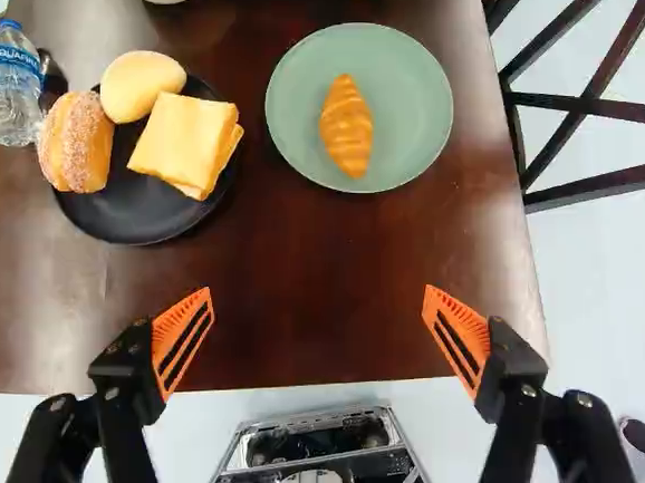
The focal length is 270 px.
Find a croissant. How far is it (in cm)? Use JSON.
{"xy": [345, 122], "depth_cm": 32.8}
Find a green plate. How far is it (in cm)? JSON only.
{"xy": [402, 83], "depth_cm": 37.8}
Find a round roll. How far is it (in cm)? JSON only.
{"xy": [75, 142], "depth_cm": 31.4}
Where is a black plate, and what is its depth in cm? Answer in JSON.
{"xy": [140, 211], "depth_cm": 35.6}
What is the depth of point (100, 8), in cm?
41.4
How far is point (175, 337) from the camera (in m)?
0.135
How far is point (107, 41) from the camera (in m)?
0.403
